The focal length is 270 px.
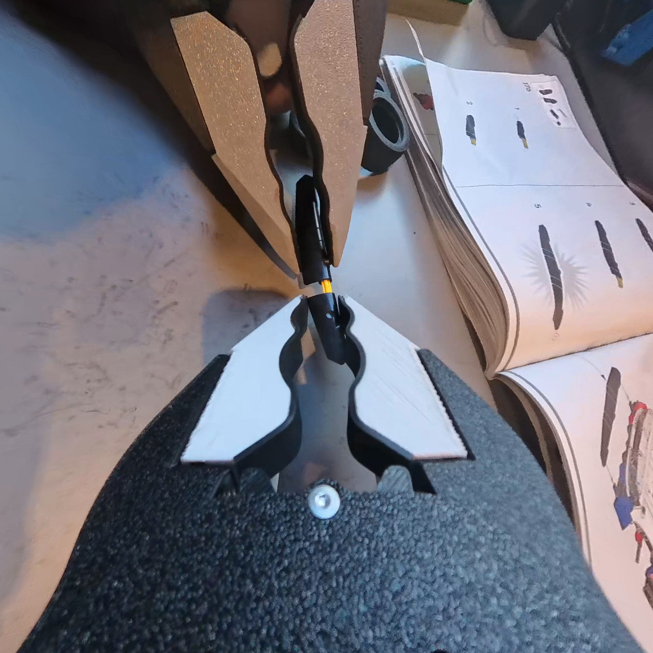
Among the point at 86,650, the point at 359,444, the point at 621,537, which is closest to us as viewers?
the point at 86,650

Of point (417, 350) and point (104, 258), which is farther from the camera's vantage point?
point (104, 258)

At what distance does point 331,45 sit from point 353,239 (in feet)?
0.307

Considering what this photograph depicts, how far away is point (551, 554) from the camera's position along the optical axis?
1.90 inches

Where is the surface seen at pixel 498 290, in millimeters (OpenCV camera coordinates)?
(97, -20, 155)

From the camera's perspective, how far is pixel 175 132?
17.6 cm

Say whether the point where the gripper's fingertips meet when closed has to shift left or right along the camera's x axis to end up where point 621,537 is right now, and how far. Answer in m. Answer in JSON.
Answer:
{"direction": "right", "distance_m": 0.157}

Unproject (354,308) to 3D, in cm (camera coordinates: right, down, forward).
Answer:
(1.2, -0.8, 12.2)

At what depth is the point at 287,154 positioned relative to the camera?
0.622 ft

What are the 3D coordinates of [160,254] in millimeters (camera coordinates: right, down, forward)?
(-93, -40, 154)

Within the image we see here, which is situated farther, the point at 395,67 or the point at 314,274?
the point at 395,67

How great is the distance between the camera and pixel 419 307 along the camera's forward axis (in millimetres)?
179

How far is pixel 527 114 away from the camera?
9.52 inches

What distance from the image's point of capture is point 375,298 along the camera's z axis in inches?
6.87

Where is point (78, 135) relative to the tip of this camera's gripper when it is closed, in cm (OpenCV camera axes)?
(-14.6, -9.9, 0.9)

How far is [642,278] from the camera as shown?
0.184 metres

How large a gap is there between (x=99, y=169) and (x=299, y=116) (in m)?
0.126

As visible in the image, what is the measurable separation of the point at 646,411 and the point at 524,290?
0.385 ft

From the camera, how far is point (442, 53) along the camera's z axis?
255mm

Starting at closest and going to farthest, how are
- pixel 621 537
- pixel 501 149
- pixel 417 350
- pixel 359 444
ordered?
pixel 359 444 < pixel 417 350 < pixel 621 537 < pixel 501 149

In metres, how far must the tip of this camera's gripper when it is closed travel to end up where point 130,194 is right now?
0.130

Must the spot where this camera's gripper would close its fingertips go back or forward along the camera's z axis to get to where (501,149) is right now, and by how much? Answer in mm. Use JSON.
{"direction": "forward", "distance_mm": 59}

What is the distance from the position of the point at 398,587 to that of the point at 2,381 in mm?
178

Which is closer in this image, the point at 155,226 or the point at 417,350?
the point at 417,350

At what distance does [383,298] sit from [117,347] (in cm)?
14.9

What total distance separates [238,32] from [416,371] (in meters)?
0.148

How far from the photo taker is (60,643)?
0.038m
